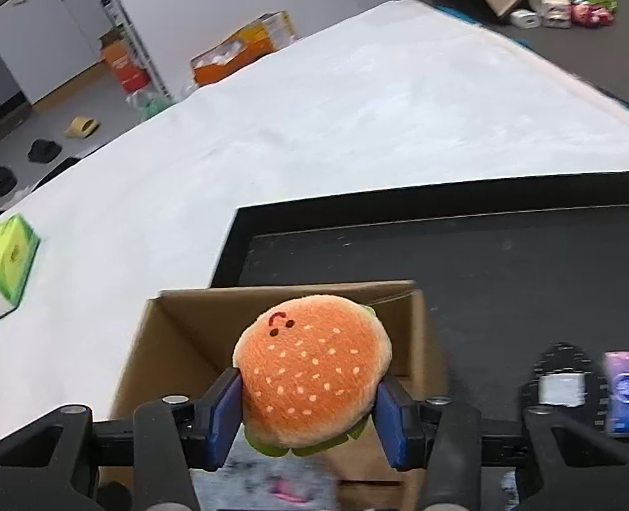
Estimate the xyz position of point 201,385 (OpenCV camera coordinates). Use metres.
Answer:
(-0.073, 0.085, 0.294)

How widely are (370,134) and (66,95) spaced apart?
2486mm

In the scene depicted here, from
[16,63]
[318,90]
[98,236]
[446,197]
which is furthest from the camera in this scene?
[16,63]

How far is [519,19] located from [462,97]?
0.282m

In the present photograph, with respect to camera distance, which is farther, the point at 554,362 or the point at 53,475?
the point at 554,362

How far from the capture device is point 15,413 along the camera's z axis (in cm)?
38.1

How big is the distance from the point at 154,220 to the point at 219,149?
0.121 m

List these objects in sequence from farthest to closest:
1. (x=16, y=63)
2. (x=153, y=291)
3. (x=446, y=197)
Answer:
(x=16, y=63) → (x=153, y=291) → (x=446, y=197)

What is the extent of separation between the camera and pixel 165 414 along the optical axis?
0.289 ft

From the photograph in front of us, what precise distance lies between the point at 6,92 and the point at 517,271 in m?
3.332

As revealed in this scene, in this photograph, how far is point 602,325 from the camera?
10.71 inches

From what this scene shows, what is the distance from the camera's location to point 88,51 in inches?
89.41

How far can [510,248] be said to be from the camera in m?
0.333

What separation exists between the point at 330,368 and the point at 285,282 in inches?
10.17

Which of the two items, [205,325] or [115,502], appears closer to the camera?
[115,502]

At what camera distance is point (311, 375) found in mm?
122

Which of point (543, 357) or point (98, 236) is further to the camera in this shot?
point (98, 236)

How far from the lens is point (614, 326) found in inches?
10.57

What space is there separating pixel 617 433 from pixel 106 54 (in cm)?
225.5

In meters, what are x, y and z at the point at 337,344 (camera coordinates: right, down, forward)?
(0.006, 0.024, 0.127)

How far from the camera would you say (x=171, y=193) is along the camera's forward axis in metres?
0.534

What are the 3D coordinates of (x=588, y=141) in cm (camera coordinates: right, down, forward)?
(25.7, -10.8, 38.2)

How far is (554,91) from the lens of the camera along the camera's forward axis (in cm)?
43.9
